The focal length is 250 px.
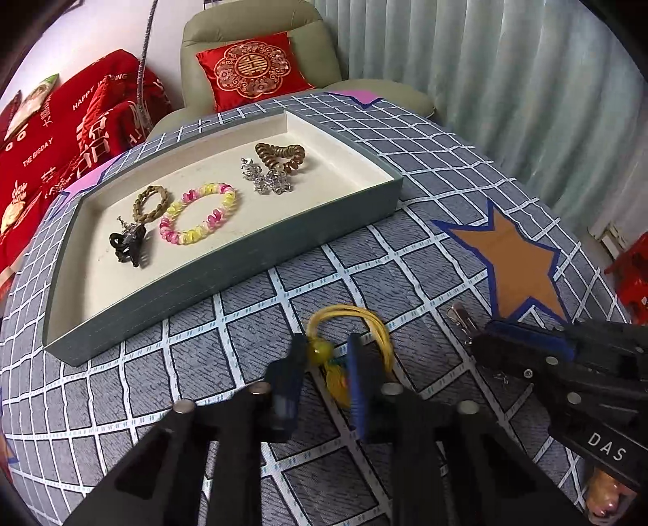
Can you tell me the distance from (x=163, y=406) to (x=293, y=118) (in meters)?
0.313

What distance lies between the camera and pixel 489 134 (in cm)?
56.1

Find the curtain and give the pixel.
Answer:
(506, 101)

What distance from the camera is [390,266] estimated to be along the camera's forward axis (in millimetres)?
160

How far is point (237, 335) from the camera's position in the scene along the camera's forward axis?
0.129m

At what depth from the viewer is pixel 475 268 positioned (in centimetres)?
16.1

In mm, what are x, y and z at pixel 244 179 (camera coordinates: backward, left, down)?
(-216, 78, -93)

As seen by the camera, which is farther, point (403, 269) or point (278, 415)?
point (403, 269)

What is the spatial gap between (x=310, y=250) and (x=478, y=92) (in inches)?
32.75

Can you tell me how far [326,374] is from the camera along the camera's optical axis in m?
0.118

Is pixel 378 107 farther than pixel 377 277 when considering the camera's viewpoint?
Yes

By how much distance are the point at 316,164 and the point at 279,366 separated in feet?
0.666

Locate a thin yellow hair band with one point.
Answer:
(357, 324)

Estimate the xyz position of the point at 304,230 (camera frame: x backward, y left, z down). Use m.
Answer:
(-0.148, 0.013, -0.028)

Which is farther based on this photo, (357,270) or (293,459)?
(357,270)

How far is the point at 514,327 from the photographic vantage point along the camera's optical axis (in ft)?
0.344

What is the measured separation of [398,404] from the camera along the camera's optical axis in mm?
70

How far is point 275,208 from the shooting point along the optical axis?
18.9 cm

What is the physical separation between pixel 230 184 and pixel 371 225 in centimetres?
13.6
